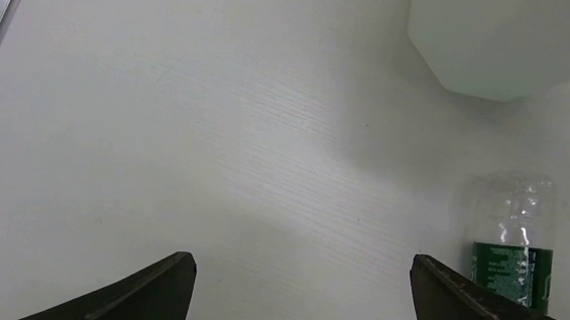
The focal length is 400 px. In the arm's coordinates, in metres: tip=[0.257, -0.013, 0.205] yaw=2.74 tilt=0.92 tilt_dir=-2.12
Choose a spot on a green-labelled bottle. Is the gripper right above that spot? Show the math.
Green-labelled bottle: at (513, 275)
Going straight down, the gripper lands at: (270, 242)
Error right in the picture ~ 0.188 m
Error up in the picture ~ -0.025 m
Picture right, in the arm's axes = (cos(yaw), sin(yaw)) = (cos(2.74), sin(2.74)) = (-0.920, 0.391)
Picture up, in the arm's axes = (-sin(yaw), cos(yaw)) = (-0.391, -0.920)
Move = error right * picture right + error up * picture up = 0.188 * (-0.920, 0.391) + (-0.025) * (-0.391, -0.920) = (-0.163, 0.097) m
New position = tip + move = (0.257, -0.013) + (-0.163, 0.097) = (0.094, 0.084) m
Length of the move = sqrt((-0.163)**2 + 0.097**2) = 0.190 m
Lined up (within 0.02 m)? 0.190 >= 0.02, so no
